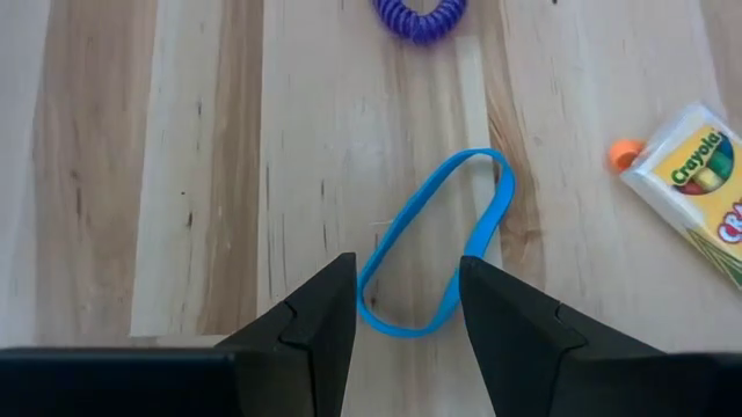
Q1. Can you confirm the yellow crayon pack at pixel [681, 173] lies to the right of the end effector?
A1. Yes

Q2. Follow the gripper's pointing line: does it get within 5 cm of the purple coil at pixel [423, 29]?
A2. No

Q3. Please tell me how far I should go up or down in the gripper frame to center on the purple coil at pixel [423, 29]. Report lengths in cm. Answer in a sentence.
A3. In the end effector's frame, the vertical correction needed to align with the purple coil at pixel [423, 29] is 7.2 cm up.

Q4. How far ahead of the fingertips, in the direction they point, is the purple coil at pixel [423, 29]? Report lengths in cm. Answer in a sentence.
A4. Along the tool axis, the purple coil at pixel [423, 29] sits beyond the tool tip by 6.4 cm.

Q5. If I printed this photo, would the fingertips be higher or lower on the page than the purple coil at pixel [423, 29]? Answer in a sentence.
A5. The fingertips are lower in the photo.

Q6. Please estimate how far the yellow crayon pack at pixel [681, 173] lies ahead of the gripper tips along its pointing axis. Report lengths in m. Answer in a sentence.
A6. The remaining forward travel before the fingers are even with the yellow crayon pack at pixel [681, 173] is 0.026 m.

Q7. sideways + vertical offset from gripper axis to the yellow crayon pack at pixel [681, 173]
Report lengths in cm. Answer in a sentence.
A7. The sideways and vertical offset from the gripper's axis to the yellow crayon pack at pixel [681, 173] is 9.3 cm right and 2.5 cm up.

